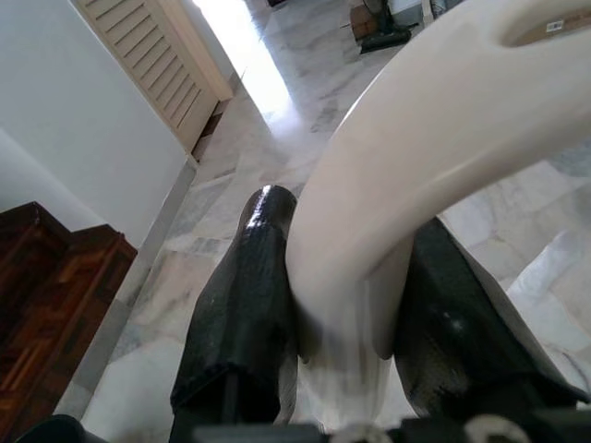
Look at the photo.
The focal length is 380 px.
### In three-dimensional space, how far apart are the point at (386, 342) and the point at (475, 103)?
Approximately 46 millimetres.

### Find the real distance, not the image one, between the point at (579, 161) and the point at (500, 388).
Approximately 1091 millimetres.

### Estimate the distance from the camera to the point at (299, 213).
Approximately 63 millimetres.

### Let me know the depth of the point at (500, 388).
Approximately 69 millimetres.

